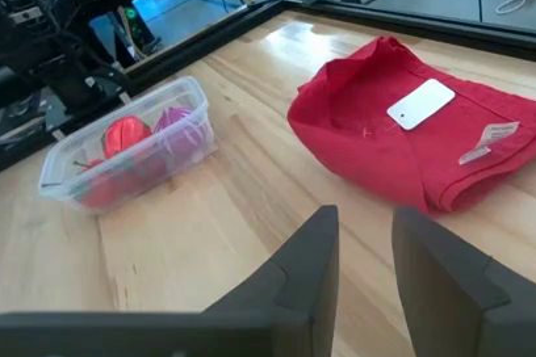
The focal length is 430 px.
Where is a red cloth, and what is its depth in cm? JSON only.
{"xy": [396, 160], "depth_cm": 29.1}
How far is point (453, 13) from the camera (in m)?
2.617
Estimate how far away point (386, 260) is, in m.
0.262
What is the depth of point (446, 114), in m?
0.332
